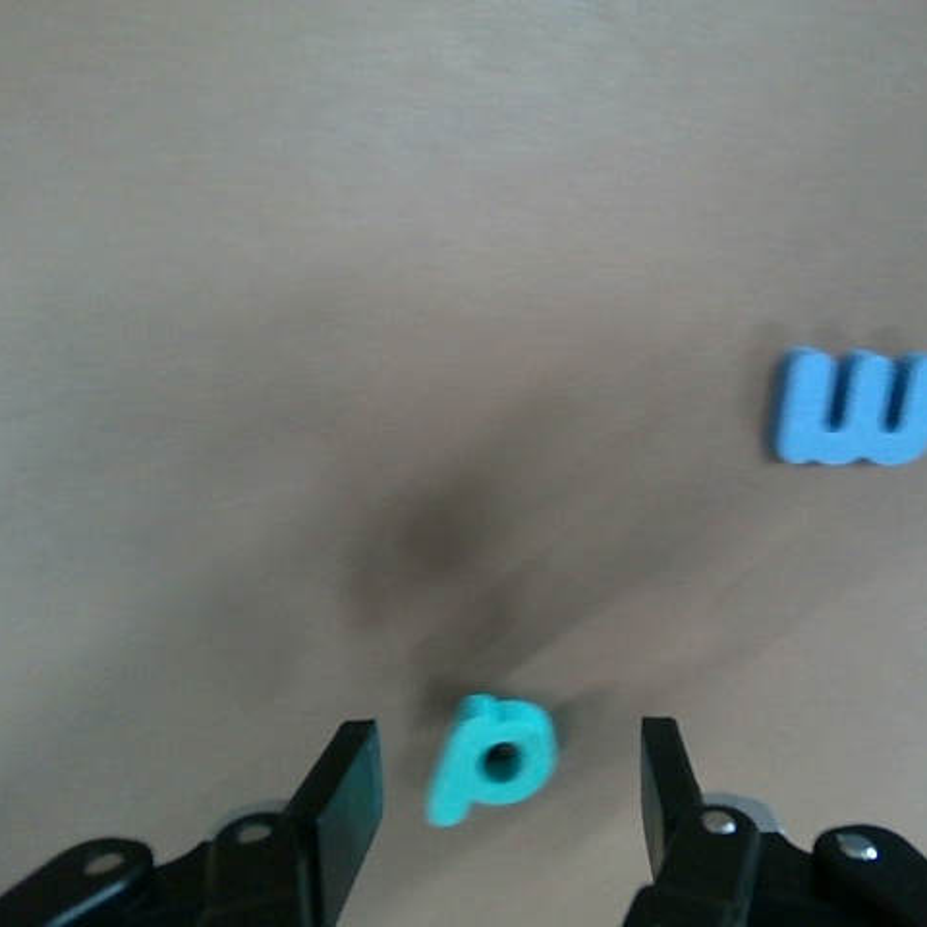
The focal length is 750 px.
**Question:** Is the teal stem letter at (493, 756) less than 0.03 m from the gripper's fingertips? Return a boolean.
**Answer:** True

